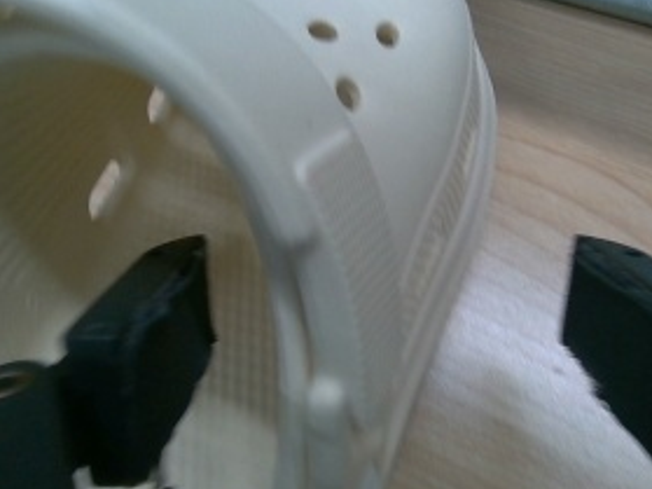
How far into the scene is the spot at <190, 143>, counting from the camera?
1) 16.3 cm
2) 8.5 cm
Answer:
1
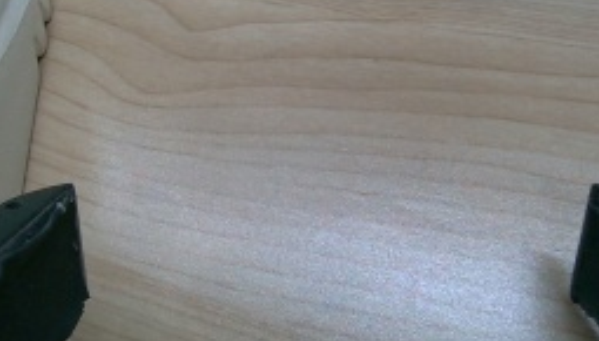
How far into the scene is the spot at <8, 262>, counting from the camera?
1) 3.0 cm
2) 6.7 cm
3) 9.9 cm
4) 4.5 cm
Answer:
2
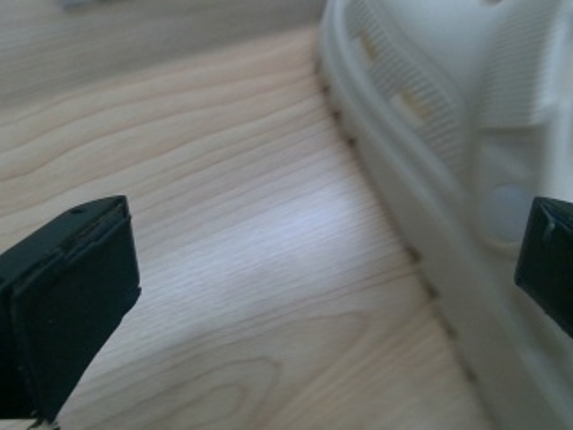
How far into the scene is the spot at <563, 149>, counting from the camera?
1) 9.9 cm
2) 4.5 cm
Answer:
1
